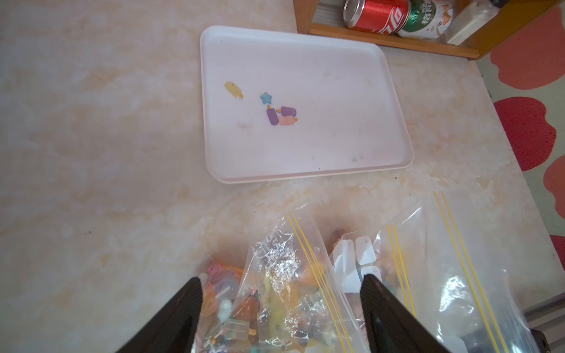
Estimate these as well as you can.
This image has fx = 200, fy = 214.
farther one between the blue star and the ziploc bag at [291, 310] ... blue star
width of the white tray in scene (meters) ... 0.27
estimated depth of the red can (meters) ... 0.38
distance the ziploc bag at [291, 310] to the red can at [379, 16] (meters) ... 0.48
